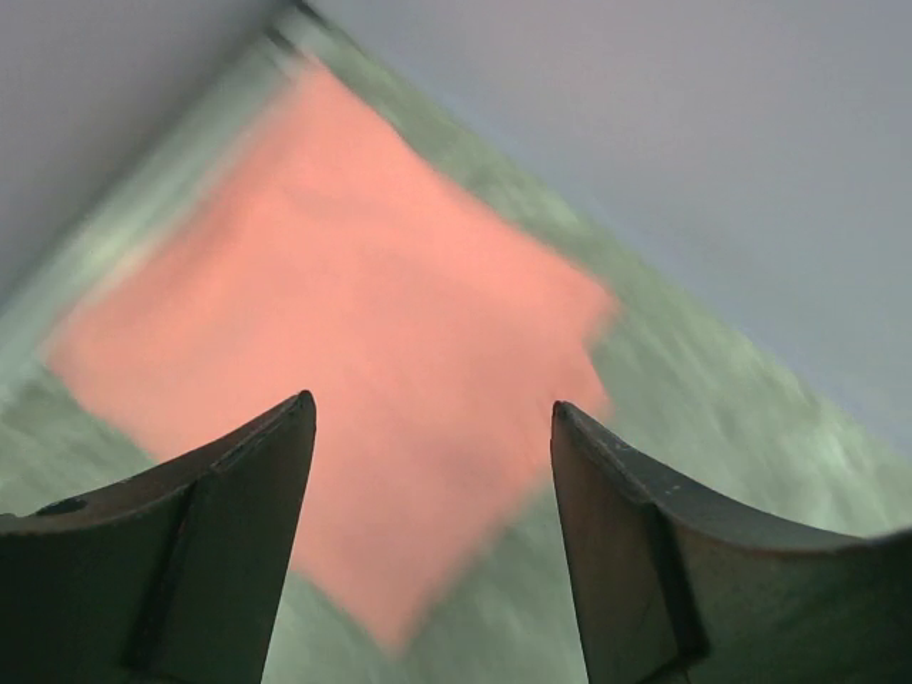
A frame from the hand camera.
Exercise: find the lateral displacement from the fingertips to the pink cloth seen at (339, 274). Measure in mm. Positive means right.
-64
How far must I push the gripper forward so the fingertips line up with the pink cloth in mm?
161
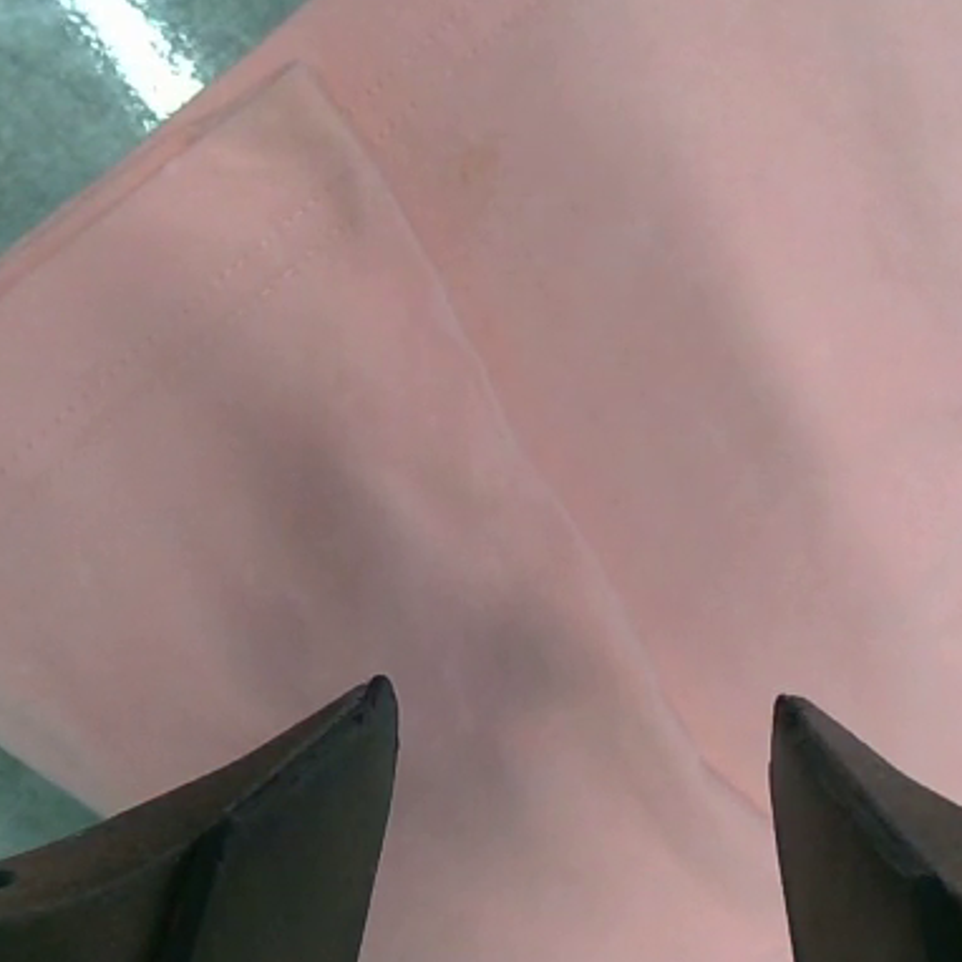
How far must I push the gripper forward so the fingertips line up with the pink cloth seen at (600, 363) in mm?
98
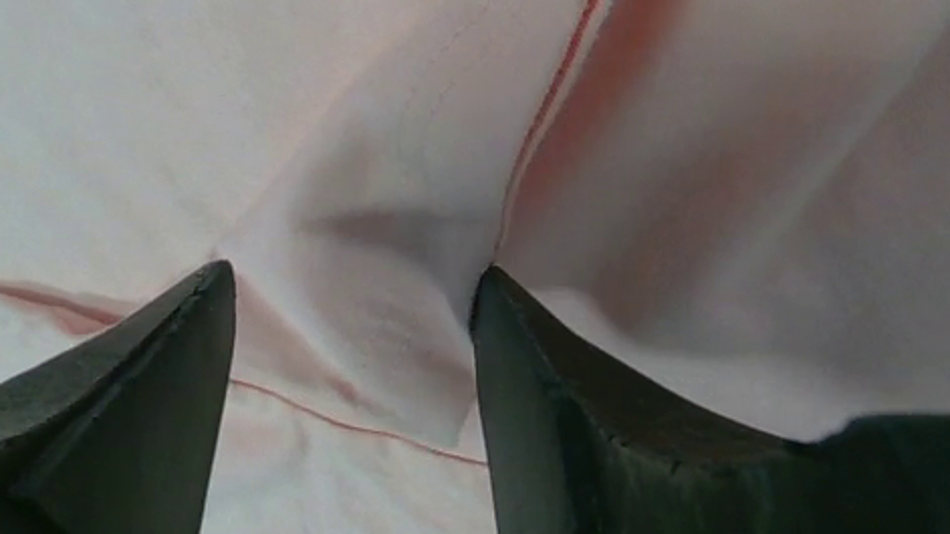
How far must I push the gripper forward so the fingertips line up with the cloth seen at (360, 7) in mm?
44
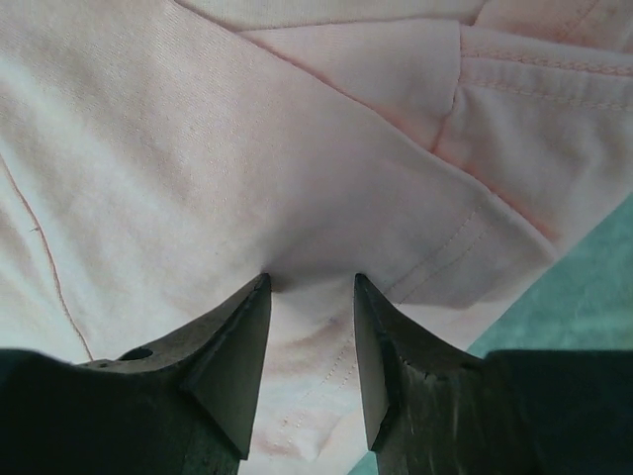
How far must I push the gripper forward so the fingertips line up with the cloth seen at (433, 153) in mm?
17
